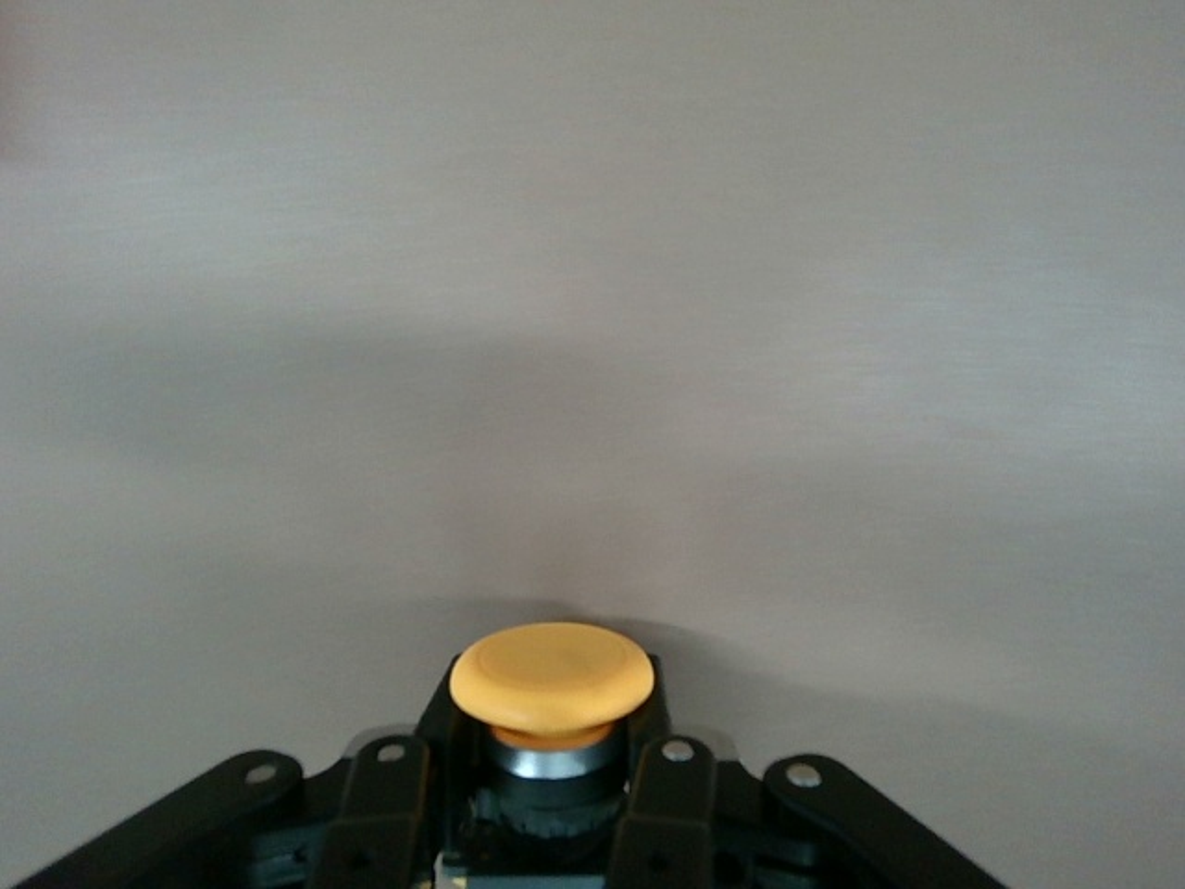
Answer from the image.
the orange-capped button - width (centimetres): 3.8
sensor-to-orange-capped button distance (centimetres): 12.9
